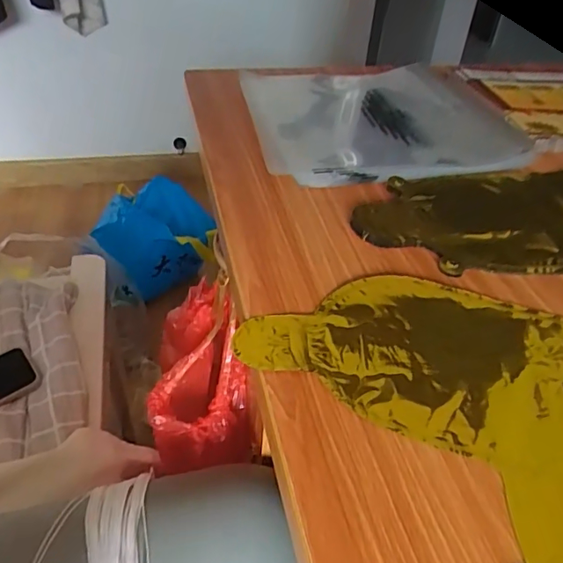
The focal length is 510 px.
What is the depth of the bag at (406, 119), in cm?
45.0
